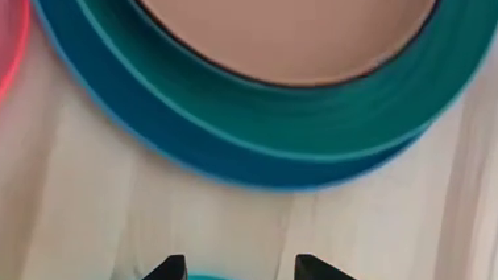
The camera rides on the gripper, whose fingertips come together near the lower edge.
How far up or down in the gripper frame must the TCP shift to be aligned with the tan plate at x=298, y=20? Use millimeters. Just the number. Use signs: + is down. -64
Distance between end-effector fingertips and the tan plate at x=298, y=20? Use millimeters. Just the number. 173
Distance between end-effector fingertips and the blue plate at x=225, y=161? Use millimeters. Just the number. 111
